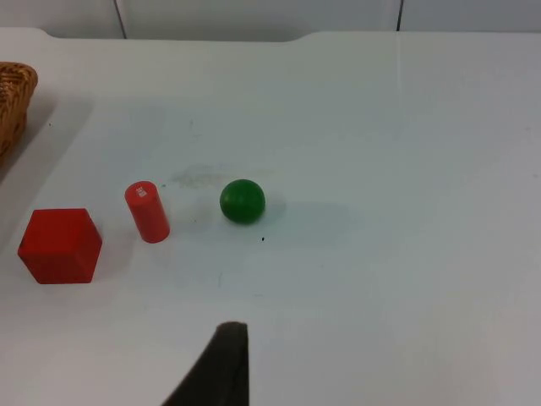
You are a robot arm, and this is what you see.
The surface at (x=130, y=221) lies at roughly 52.6 centimetres from the camera.
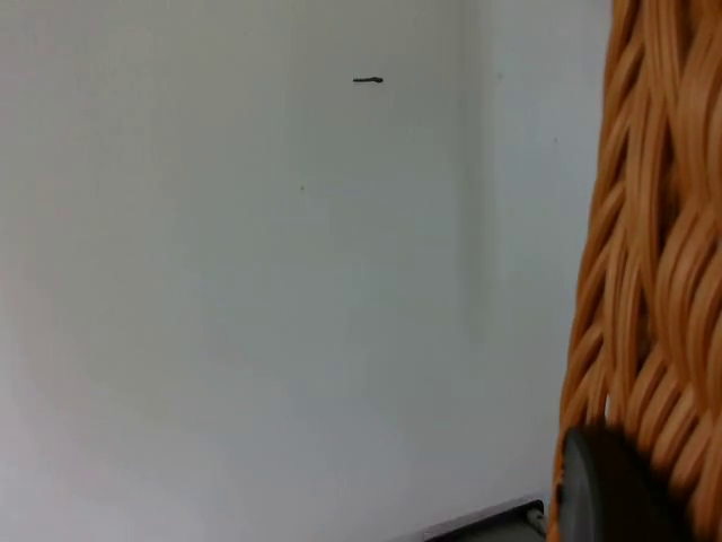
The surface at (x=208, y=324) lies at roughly 30.9 centimetres from the camera.
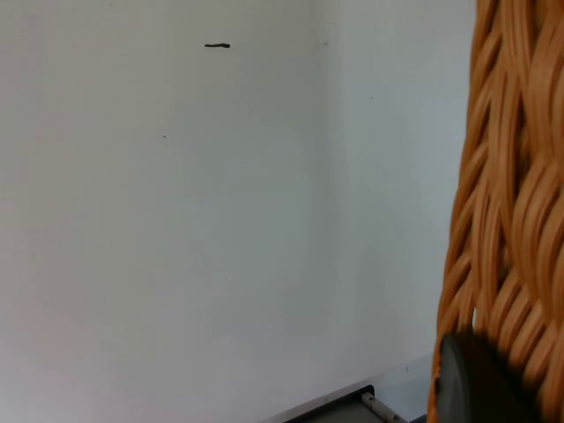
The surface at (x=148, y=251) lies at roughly 30.4 centimetres from the camera.
